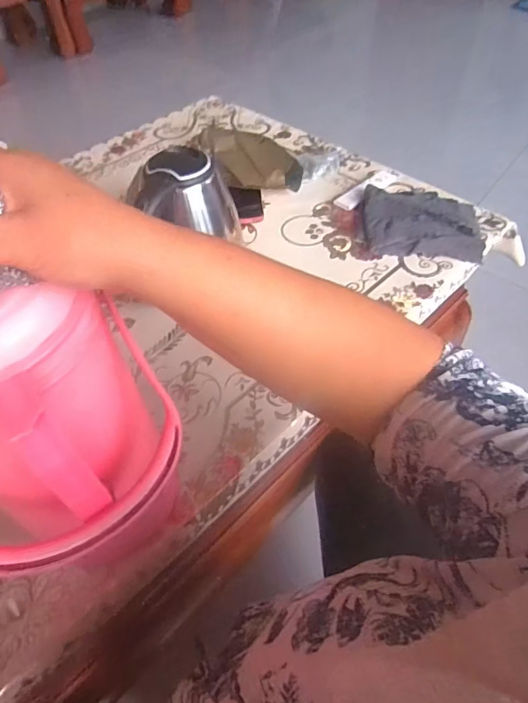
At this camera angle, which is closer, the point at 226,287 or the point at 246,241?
the point at 226,287

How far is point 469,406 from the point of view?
0.931 feet

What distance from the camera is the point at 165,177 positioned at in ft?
1.893

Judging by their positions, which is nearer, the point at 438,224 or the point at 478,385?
the point at 478,385

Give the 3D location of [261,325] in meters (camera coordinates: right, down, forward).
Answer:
(-0.001, -0.017, 0.295)

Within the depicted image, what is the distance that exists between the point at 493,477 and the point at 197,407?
0.404 m

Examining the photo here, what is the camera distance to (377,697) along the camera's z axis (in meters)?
0.188

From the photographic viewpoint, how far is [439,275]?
74.8cm

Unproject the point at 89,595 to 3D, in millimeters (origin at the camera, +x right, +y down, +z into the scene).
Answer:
(-168, 236, 450)

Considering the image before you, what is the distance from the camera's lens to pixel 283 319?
0.293 meters

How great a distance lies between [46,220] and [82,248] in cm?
2.1

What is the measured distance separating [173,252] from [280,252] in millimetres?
541

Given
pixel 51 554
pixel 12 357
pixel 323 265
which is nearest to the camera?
pixel 12 357

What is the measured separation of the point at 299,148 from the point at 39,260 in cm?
88.9

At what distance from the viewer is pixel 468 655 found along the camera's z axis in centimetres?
19.5

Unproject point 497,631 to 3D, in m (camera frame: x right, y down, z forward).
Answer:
(0.097, 0.117, 0.194)

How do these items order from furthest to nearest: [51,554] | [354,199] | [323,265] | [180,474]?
[354,199]
[323,265]
[180,474]
[51,554]

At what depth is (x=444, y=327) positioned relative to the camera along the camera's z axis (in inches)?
37.42

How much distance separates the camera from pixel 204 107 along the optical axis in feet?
3.711

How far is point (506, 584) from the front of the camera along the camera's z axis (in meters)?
0.211

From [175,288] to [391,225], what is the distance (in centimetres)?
60.3

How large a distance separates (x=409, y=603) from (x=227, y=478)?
0.933ft

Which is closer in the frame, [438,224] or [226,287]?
[226,287]
